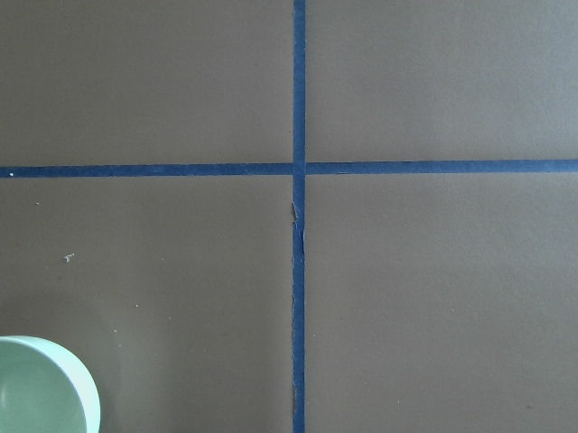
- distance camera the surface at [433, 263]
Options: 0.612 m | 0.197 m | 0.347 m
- 0.347 m
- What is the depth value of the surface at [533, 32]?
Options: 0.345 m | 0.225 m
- 0.345 m
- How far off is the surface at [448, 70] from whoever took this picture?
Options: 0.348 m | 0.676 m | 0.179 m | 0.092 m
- 0.348 m
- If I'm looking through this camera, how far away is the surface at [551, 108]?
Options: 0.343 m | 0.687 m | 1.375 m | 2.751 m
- 0.343 m
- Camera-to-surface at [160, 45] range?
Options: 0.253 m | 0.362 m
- 0.362 m
